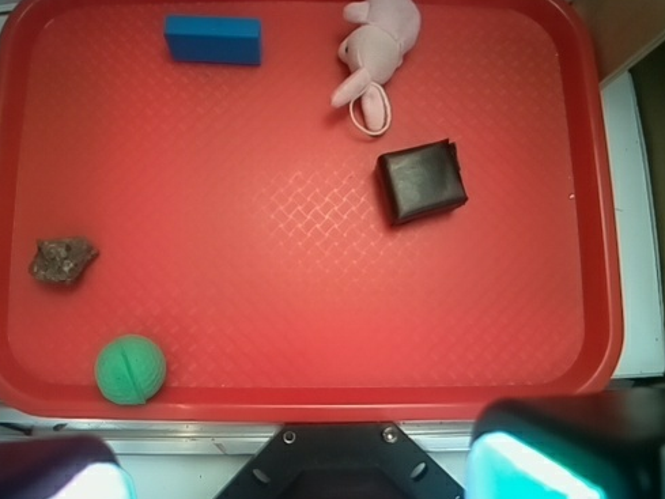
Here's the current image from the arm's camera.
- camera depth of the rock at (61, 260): 26.7 cm
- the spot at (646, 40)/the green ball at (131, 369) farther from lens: The spot at (646, 40)
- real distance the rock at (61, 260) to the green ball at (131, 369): 8.6 cm
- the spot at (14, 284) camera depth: 27.5 cm
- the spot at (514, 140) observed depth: 32.2 cm
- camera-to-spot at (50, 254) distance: 26.7 cm
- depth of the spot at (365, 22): 30.9 cm
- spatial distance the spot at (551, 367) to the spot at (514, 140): 15.8 cm
